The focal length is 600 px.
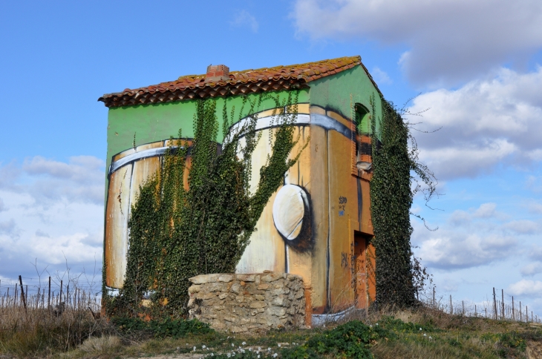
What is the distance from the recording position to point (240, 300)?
12.1 m

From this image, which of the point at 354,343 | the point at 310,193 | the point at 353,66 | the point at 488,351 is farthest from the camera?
the point at 353,66

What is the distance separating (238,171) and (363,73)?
4906 mm

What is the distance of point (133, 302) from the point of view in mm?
14289

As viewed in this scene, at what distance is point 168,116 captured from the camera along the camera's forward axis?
49.5 feet

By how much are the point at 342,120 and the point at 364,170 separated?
5.08ft

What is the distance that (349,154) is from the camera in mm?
14859

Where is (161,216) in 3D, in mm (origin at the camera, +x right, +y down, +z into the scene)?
(-2623, 898, 14453)

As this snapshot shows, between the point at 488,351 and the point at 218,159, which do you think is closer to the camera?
the point at 488,351

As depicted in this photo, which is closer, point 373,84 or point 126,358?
point 126,358

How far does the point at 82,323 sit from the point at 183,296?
3.24 m

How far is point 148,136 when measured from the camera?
15195 millimetres

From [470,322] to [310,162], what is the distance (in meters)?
6.21

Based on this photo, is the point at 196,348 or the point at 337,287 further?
the point at 337,287

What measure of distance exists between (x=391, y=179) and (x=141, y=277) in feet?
23.6

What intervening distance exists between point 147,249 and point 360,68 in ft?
24.0

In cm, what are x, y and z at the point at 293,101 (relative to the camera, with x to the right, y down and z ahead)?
(51, -176, 1369)

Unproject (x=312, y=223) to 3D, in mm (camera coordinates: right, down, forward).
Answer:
(913, 962, 13141)

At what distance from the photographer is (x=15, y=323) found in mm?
10539

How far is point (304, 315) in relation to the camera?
1268 cm

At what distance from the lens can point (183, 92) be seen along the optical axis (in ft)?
48.3

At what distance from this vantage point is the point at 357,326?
372 inches

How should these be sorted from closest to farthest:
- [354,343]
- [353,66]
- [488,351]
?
[354,343] → [488,351] → [353,66]
